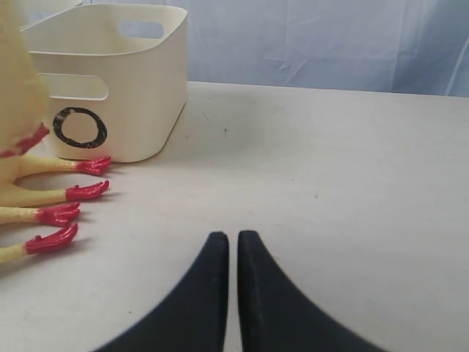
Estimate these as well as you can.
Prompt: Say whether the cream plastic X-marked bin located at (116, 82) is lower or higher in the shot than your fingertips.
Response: higher

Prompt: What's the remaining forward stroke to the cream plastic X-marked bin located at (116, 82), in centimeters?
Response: 27.9cm

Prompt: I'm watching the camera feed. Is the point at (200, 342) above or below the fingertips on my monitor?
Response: below

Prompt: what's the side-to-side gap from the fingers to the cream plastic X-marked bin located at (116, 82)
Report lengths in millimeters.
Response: left 118mm

